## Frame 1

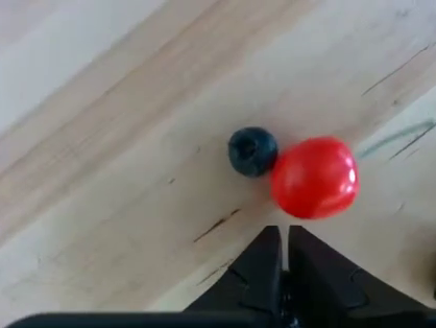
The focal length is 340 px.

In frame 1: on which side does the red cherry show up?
right
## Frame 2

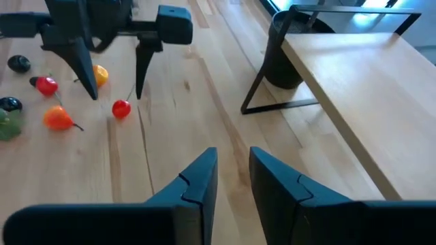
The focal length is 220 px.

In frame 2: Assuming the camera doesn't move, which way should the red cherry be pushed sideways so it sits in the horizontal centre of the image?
right
